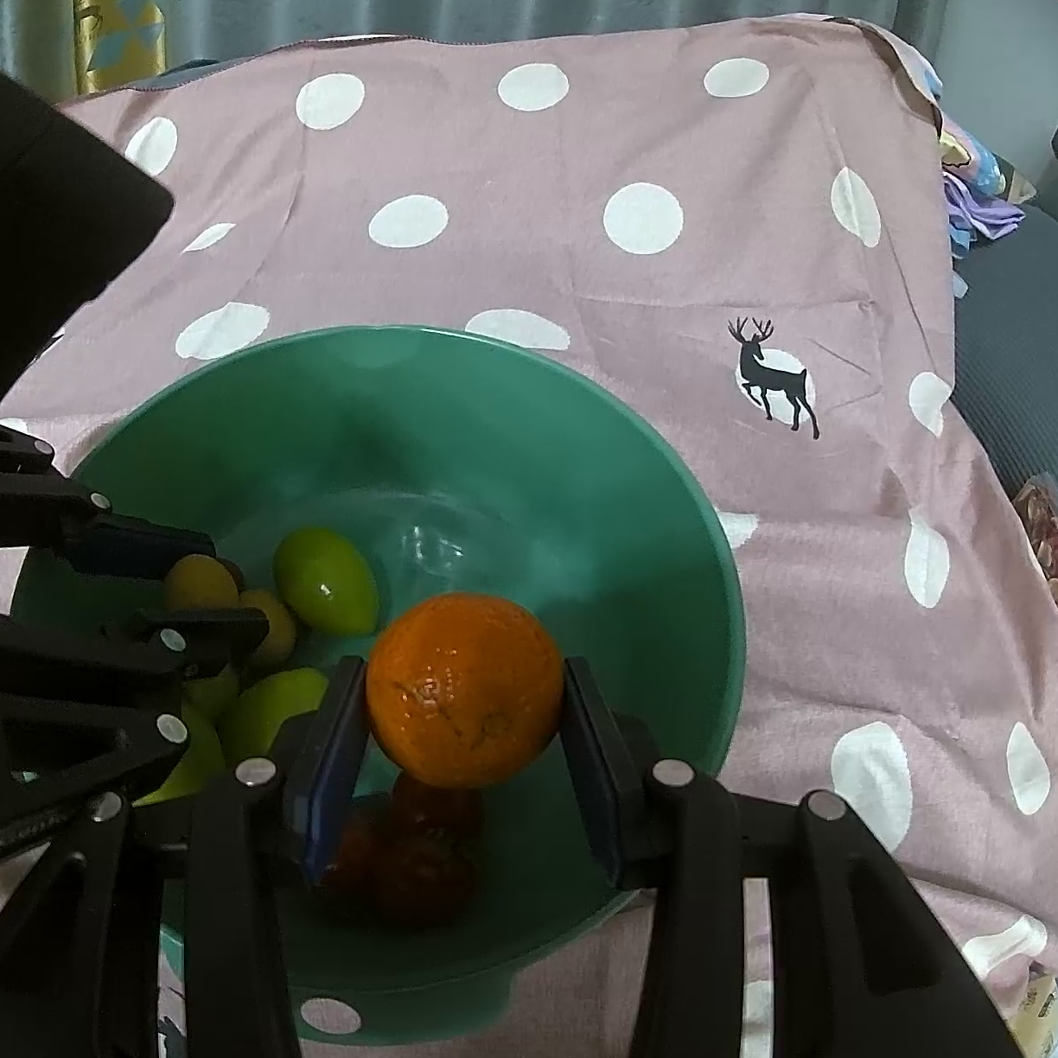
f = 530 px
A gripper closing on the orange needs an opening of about 0.039 meters.
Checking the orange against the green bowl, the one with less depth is the orange.
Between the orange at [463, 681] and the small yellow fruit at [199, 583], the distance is 0.095 meters.
